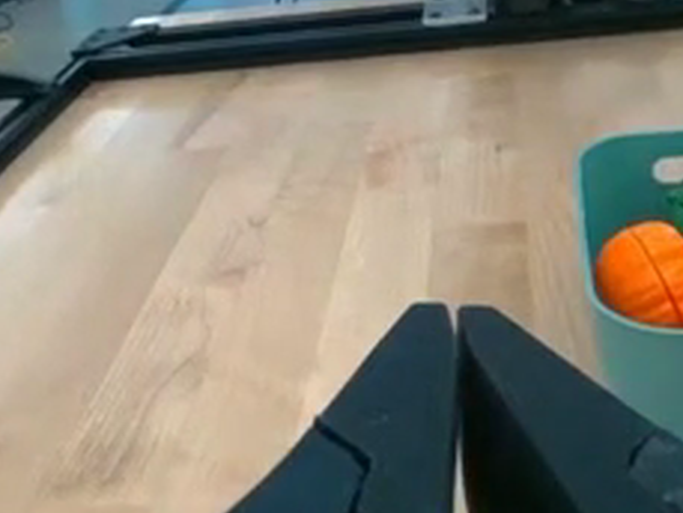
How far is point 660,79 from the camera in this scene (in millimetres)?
630

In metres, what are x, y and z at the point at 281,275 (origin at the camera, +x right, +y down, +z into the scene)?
(-0.029, 0.009, 0.482)

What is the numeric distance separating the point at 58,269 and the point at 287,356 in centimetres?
16.5

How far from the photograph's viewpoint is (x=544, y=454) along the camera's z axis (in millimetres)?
72

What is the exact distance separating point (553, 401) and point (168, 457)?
12.41 inches

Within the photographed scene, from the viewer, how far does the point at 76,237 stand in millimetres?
554

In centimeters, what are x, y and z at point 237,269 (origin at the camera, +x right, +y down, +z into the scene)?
(-5.2, 0.6, 49.4)

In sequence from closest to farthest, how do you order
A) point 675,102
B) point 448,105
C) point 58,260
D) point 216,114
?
point 58,260 → point 675,102 → point 448,105 → point 216,114

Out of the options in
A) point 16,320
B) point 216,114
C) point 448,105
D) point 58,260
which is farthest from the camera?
point 216,114

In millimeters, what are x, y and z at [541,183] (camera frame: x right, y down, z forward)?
(110, -41, 528)

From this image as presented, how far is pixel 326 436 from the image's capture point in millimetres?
75

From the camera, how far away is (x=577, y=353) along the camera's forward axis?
1.294 feet

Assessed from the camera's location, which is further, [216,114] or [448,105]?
[216,114]

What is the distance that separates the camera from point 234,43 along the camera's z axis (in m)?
0.781

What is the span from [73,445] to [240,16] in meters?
0.539

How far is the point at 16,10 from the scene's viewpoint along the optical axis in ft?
13.842

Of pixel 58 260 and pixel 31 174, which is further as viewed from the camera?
pixel 31 174

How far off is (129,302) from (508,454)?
1.373 ft

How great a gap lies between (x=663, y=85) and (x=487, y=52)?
151 mm

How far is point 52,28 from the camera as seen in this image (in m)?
3.868

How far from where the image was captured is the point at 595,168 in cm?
43.5

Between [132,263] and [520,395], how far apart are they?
0.451 metres

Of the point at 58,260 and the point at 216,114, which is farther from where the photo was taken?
the point at 216,114
